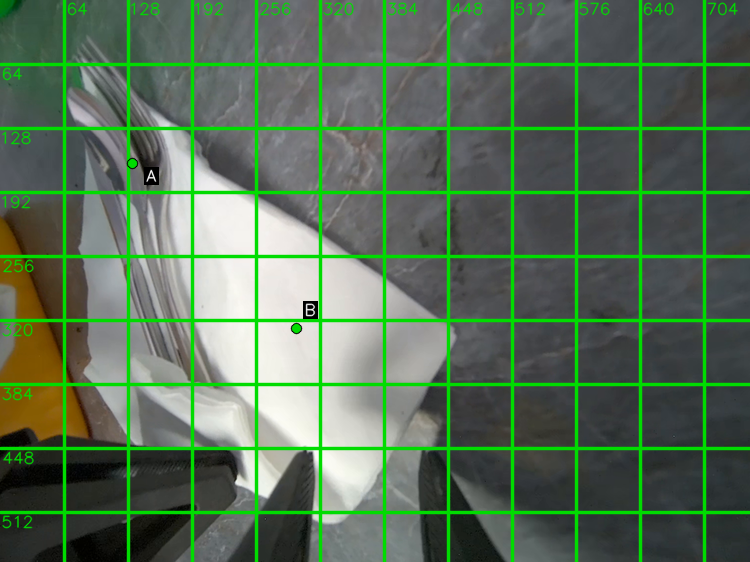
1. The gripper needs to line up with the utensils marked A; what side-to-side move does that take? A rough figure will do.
About 0.09 meters left, I think.
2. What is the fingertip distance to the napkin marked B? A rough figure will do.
0.05 meters, roughly.
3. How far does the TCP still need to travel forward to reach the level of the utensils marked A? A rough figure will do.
0.08 meters from the fingertips.
